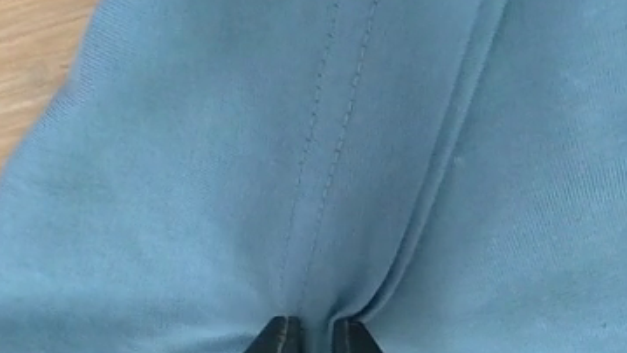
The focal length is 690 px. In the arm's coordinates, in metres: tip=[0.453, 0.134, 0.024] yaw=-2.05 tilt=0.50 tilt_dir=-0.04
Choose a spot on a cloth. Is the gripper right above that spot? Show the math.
Cloth: pixel (465, 96)
Going straight down, the gripper lands at: (317, 325)
Offset right in the picture ≈ 0.027 m
Offset up in the picture ≈ 0.051 m
Picture right, in the arm's axes = (cos(yaw), sin(yaw)) = (cos(-2.05), sin(-2.05)) = (-0.461, -0.887)
Picture up, in the arm's axes = (-sin(yaw), cos(yaw)) = (0.887, -0.461)
Move = offset right × picture right + offset up × picture up = 0.027 × (-0.461, -0.887) + 0.051 × (0.887, -0.461) = (0.033, -0.047) m
New position = tip + move = (0.453, 0.134) + (0.033, -0.047) = (0.486, 0.087) m
Distance to move = √(0.033² + (-0.047)²) = 0.057 m
Lined up (within 0.02 m)? 0.057 ≥ 0.02, so no
